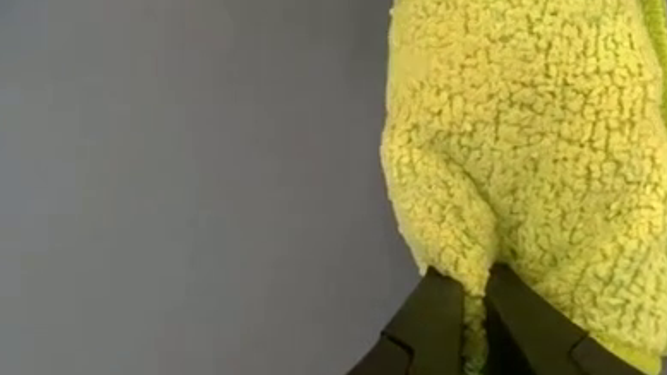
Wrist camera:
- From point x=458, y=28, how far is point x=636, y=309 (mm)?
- The distance is about 66 millimetres.
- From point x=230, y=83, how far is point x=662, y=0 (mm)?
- The distance is about 121 millimetres.
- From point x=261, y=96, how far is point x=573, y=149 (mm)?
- The distance is about 94 millimetres.
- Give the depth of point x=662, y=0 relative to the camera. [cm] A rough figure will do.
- 13 centimetres.
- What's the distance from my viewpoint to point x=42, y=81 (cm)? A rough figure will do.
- About 20 centimetres from the camera.
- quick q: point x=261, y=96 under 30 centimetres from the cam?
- Yep
